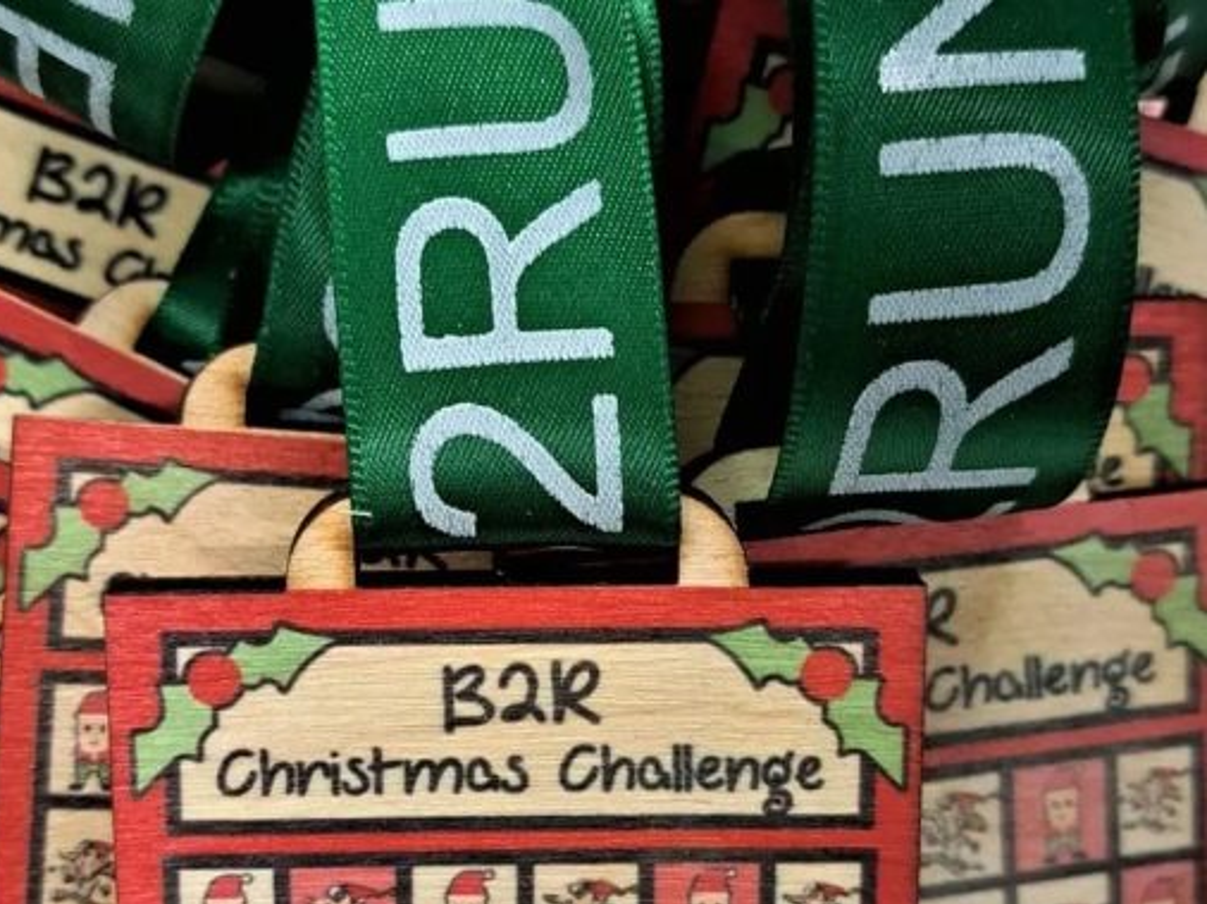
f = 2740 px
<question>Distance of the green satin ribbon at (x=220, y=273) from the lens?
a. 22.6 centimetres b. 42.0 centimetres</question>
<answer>a</answer>
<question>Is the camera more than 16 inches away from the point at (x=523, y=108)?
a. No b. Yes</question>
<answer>a</answer>
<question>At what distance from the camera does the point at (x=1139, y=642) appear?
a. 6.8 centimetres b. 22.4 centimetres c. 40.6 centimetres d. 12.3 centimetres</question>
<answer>b</answer>
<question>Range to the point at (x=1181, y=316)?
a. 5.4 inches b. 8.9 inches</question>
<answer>b</answer>
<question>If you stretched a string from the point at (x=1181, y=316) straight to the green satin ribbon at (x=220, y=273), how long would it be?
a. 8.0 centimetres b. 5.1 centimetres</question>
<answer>a</answer>
